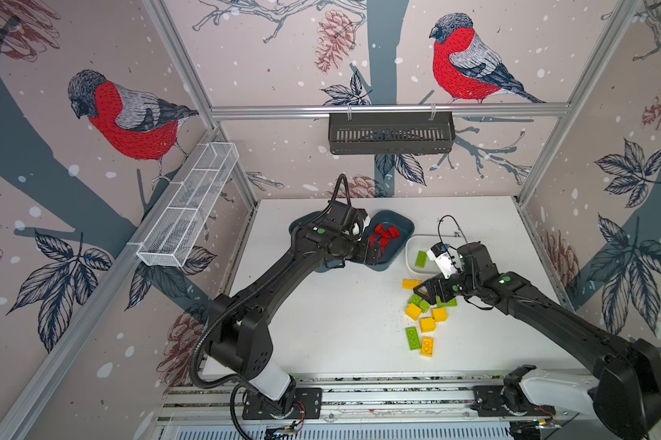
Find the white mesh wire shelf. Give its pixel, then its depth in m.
(188, 202), 0.810 m
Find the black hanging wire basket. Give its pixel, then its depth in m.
(349, 133), 0.974 m
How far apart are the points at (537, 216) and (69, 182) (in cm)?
143.3
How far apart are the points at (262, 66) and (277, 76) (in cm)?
4.9
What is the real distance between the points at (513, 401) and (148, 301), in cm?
91.3
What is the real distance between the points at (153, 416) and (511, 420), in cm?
91.0
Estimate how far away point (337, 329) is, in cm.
88.9
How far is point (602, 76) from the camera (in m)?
0.857
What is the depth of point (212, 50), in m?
0.834
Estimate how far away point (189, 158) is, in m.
0.873
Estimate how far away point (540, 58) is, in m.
0.861
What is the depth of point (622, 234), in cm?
75.8
